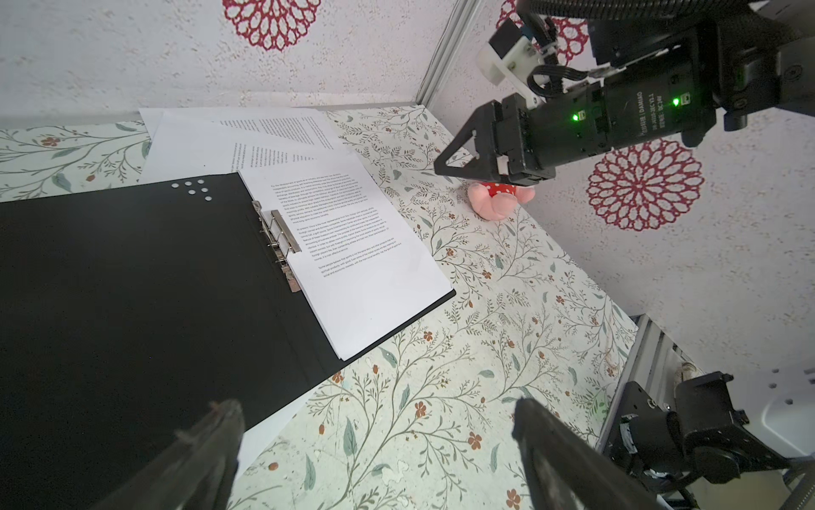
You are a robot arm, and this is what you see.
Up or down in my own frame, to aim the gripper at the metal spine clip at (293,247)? Down.
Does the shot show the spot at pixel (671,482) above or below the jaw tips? Below.
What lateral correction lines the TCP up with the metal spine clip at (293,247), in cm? 11.7cm left.
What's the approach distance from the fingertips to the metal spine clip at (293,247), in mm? 284mm.
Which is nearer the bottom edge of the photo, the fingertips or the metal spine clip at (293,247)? The fingertips.
